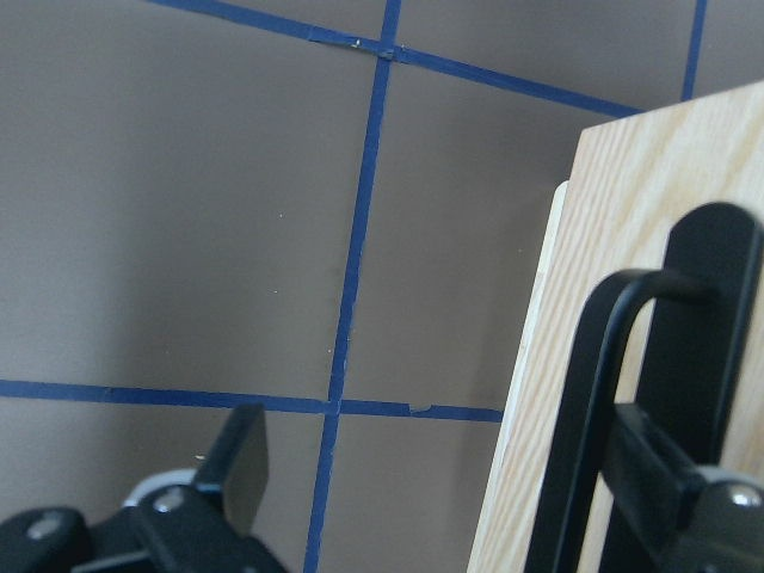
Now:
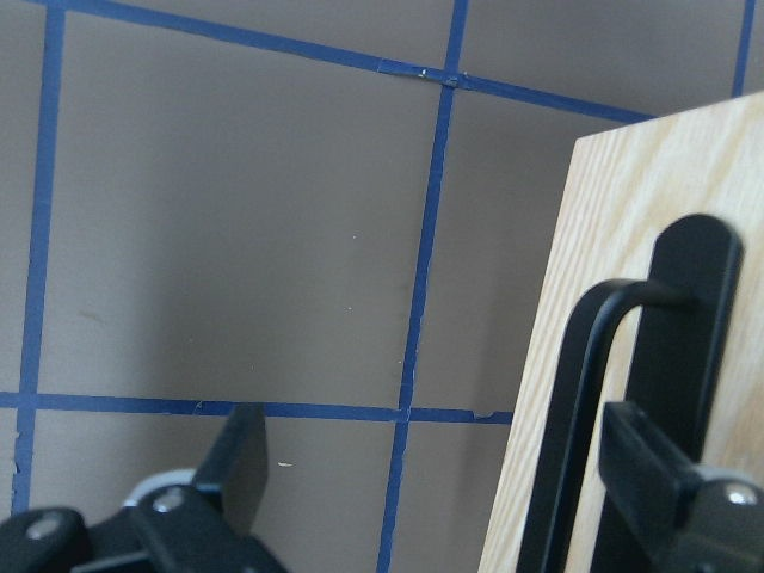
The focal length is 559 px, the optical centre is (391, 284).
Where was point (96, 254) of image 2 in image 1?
out of view
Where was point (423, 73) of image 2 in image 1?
[357, 43]
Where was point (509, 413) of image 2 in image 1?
[449, 407]
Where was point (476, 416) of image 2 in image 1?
[412, 409]
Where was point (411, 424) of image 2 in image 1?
[341, 417]
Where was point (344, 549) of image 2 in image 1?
hidden
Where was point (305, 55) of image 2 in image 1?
[228, 19]
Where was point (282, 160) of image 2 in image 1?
[202, 131]
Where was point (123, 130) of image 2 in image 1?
[24, 92]
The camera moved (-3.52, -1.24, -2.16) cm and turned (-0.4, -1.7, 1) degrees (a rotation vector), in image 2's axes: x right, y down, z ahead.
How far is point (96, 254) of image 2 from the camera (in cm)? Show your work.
Same point in image 1: out of view, so can't triangulate
Estimated depth ≈ 34.0 cm
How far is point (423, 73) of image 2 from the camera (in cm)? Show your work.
Same point in image 1: (357, 43)
Lens distortion: small
With the camera's turn undone = (357, 43) rotated by (0.4, 1.7, -1) degrees = (369, 39)
Parallax in x = 369 - 423 = -54 px
Pixels from centre = 369 - 391 = -22 px
Depth = (focal length × move right - pixels from centre × move ahead) / parallax = (559 × (-3.52) - (-22) × (-2.16)) / (-54) = (-1967.68 - 47.52) / (-54) = -2015.2 / (-54) = 37.3 cm
